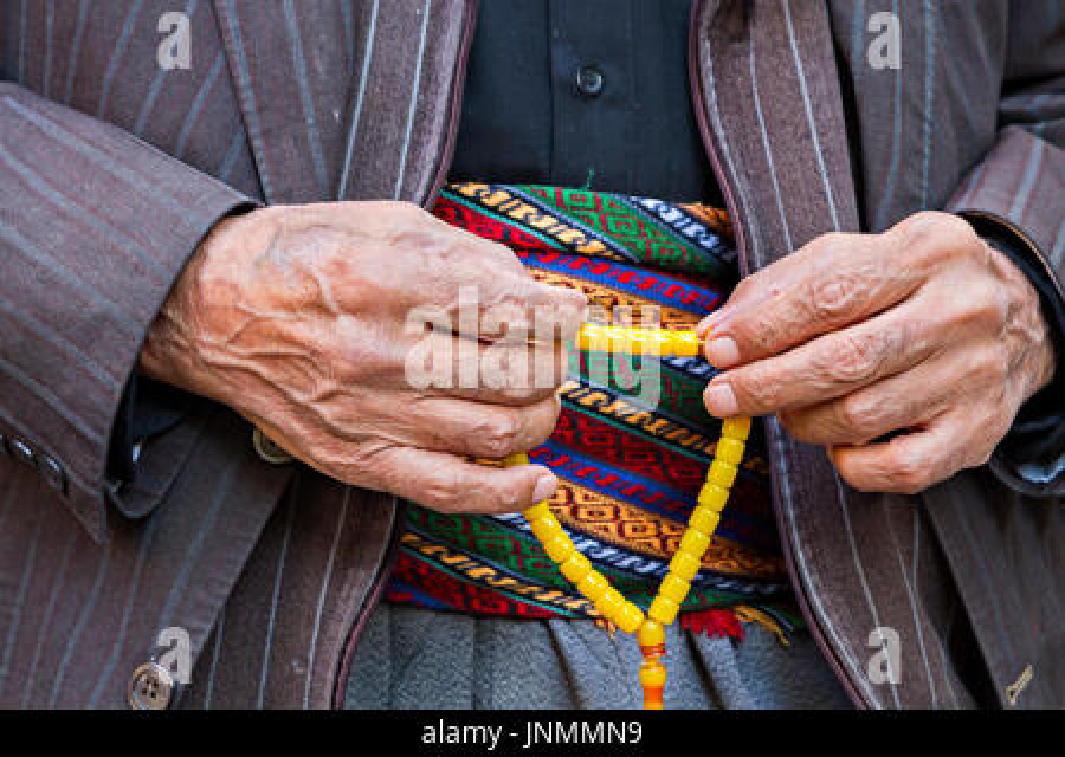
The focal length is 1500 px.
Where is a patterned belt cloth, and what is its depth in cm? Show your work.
Location: (609, 429)
Endpoints: (595, 618), (604, 192)
Size in the image = sqrt((604 - 595)**2 + (618 - 192)**2) = 426 px
Actual size ~ 15.7 cm
Distance = focal length * actual size / size in the image = 1500 * 15.7 / 426 = 55.3 cm
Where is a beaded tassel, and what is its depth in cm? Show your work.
Location: (689, 538)
Endpoints: (647, 708), (661, 330)
Size in the image = sqrt((661 - 647)**2 + (708 - 330)**2) = 378 px
Actual size ~ 13.3 cm
Distance = focal length * actual size / size in the image = 1500 * 13.3 / 378 = 52.8 cm
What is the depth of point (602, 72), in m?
0.562
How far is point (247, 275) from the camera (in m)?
0.483
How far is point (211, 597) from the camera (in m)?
0.507
